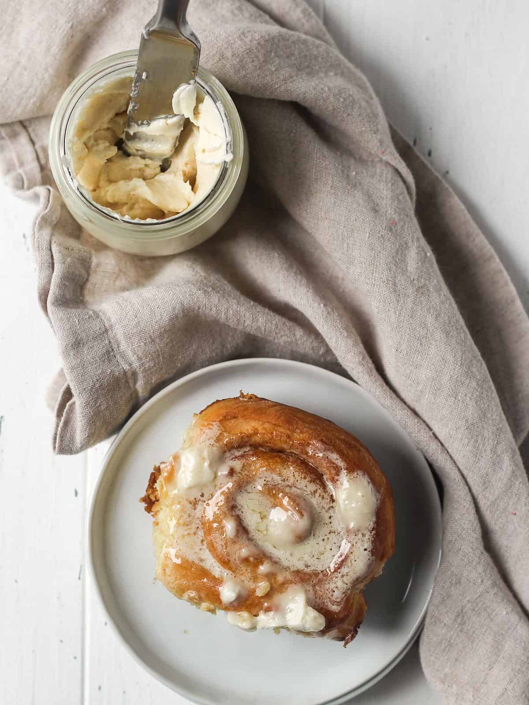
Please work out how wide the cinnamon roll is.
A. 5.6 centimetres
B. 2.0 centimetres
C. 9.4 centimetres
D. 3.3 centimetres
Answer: C
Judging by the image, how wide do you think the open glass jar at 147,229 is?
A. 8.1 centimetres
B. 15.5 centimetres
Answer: A
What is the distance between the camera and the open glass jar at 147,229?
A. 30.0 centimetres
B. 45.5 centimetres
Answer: B
